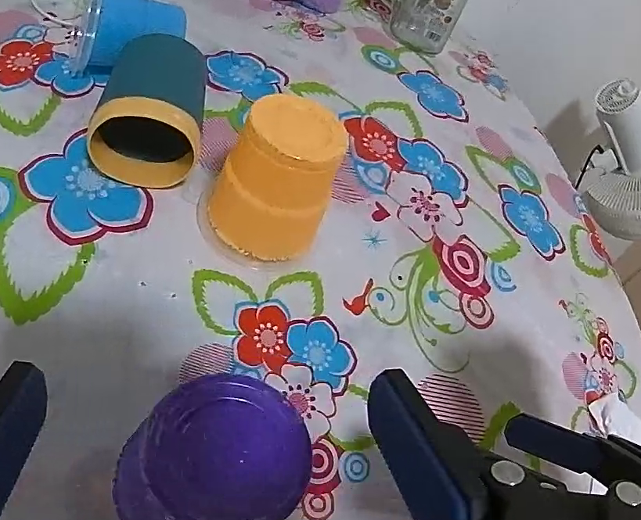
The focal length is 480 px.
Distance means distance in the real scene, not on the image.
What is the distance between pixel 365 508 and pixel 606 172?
793mm

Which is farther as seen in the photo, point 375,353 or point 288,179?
point 375,353

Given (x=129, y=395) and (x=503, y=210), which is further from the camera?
(x=503, y=210)

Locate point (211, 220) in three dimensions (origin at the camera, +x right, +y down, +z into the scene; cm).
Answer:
(-6.1, -2.3, 26.6)

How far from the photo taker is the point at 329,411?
239 millimetres

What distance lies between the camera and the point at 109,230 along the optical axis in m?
0.25

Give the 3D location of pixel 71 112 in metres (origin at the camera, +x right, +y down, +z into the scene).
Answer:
(-0.169, -0.103, 0.290)

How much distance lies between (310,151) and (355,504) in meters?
0.17

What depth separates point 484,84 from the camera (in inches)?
22.43

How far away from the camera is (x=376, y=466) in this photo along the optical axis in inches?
9.08

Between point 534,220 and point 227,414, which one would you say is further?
point 534,220

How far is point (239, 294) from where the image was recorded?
25.9cm

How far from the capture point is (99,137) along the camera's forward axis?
26.1 cm

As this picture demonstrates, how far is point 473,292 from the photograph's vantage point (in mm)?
329

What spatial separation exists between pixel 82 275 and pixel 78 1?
0.33 metres

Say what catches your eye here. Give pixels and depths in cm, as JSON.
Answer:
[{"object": "light blue cup", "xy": [128, 23], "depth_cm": 29.0}, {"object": "worktop", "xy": [59, 319], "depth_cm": 20.9}, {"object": "orange cup", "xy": [272, 181], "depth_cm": 23.1}]

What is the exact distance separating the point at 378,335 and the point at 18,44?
14.29 inches

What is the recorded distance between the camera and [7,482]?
74 mm
